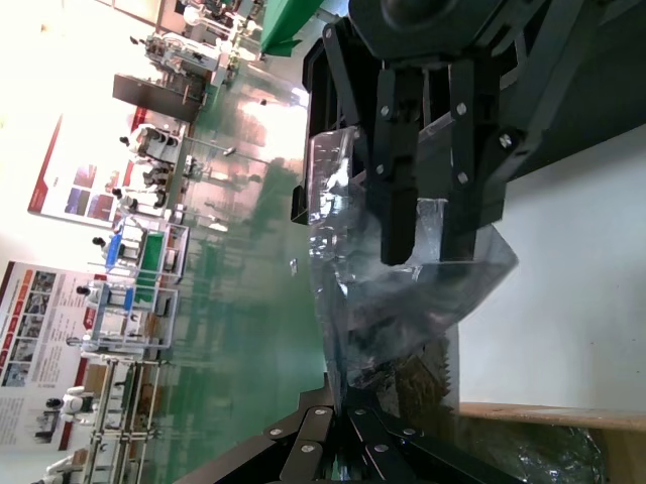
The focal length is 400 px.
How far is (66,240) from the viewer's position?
639.4cm

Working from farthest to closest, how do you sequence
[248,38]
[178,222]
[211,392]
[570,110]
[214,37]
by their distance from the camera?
[178,222]
[214,37]
[248,38]
[211,392]
[570,110]

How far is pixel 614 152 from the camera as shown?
0.386 m

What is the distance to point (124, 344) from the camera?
5.860 meters

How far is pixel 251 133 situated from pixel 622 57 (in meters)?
4.510

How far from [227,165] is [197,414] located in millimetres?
3047

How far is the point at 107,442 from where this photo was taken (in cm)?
553.2

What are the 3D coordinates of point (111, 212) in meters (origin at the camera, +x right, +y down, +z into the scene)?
(-3.502, -0.467, 6.605)

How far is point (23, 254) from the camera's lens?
619.4 centimetres

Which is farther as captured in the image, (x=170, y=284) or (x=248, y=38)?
(x=170, y=284)

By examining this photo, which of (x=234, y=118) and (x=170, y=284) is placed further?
(x=170, y=284)

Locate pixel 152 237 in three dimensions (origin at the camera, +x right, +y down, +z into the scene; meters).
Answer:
(-2.613, -0.041, 6.166)

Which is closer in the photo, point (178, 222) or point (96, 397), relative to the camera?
point (96, 397)

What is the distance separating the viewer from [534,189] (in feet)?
1.484

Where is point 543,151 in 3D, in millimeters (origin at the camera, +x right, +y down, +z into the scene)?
(237, -94, 418)

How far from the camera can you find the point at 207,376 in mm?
4237

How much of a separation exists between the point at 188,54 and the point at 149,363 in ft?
14.908

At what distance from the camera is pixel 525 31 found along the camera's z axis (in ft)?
1.144

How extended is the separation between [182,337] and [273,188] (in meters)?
3.093

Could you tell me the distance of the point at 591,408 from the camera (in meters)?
0.353

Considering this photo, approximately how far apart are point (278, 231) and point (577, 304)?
3.003 m

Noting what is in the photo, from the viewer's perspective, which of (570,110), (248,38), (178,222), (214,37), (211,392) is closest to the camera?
(570,110)

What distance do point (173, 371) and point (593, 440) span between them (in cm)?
601.3
